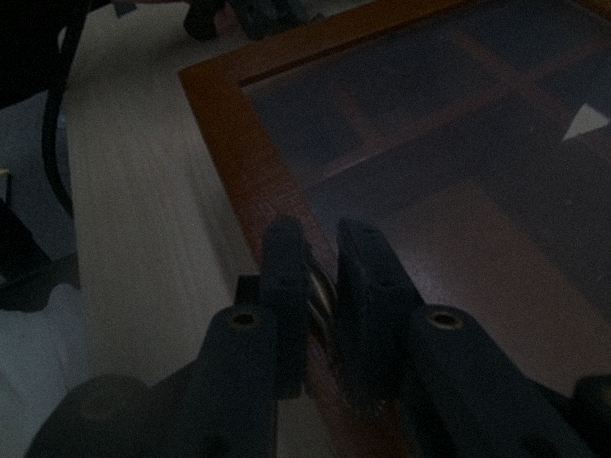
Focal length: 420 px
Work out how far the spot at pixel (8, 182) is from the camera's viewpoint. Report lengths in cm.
about 131.0 cm

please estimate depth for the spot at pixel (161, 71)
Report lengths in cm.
about 32.9 cm

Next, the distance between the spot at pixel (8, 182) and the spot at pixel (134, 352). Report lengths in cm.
about 144.3 cm

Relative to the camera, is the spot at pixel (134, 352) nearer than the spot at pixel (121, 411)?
nope

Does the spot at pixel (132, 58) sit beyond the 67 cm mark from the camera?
nope

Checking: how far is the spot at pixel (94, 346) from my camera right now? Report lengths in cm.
about 20.8 cm

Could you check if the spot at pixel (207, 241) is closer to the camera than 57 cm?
yep

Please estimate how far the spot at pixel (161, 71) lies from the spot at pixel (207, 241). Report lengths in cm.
about 17.8 cm

